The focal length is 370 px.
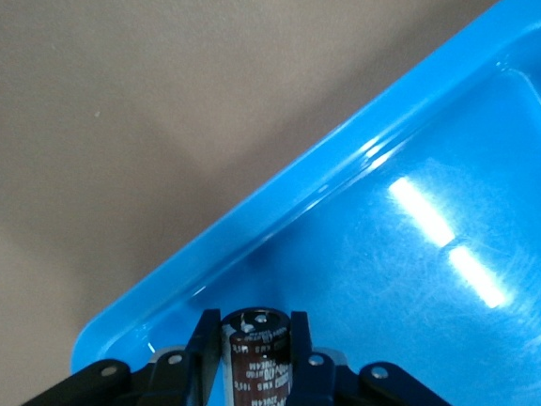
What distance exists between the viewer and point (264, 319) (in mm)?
147

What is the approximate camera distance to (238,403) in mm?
141

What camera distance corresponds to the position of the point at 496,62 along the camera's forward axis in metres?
0.128

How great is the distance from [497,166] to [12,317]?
0.244 metres

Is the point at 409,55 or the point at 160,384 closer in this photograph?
the point at 160,384

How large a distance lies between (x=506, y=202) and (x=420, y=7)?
9.0 cm

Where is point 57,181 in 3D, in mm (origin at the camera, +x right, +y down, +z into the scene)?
(-99, -10, 171)

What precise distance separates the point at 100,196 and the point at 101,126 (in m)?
0.033

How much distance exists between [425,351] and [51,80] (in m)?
0.213

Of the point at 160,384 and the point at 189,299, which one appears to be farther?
the point at 189,299

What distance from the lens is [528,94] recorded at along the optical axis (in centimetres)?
14.6

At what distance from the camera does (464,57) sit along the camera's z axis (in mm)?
119

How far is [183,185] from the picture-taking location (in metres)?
0.168

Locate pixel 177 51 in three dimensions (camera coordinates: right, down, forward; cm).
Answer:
(-4.0, -6.4, 15.5)

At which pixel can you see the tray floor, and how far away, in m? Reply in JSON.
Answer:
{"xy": [425, 259], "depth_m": 0.163}

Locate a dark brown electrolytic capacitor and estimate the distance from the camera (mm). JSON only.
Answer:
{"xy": [257, 364], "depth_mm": 137}

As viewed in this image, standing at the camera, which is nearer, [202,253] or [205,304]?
[202,253]

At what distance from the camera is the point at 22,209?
0.175 meters

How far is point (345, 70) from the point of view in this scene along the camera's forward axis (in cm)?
15.3
